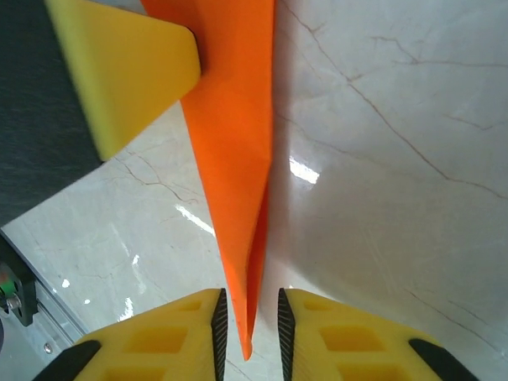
(1) Along the direction of approach, how far does the orange sheet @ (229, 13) lie ahead of the tips in centimetres?
Solution: Around 2.9 centimetres to go.
(2) Left/right offset of the orange sheet with respect to the end effector in centimetres?
Solution: About 0.6 centimetres left, I think.
(3) As viewed from the wrist camera, by how much is the orange sheet above or below the gripper's line in centimetres?
Solution: Moving 7.4 centimetres up aligns it.
